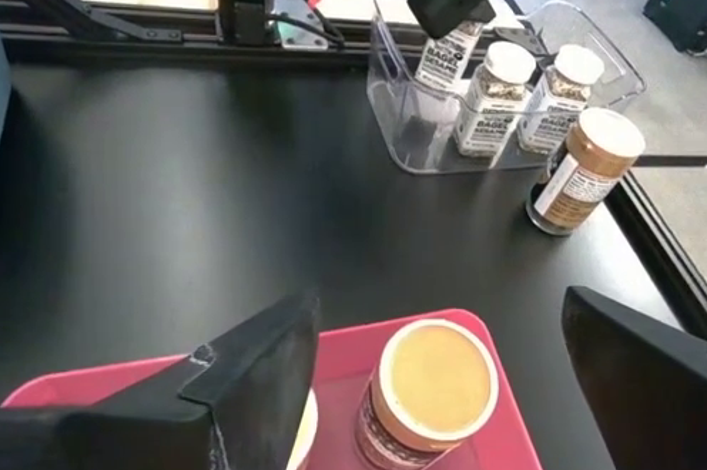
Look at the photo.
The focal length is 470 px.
From what the wrist cam shows, up or down to be dead-on the white-lidded jars at 498,83? Answer: up
Based on this wrist cam shot, is the white-lidded jars at 498,83 left of where the TCP is now? Answer: no
how far forward along the approach axis is the white-lidded jars at 498,83 relative to the finger tips
Round it. Answer: roughly 14 inches
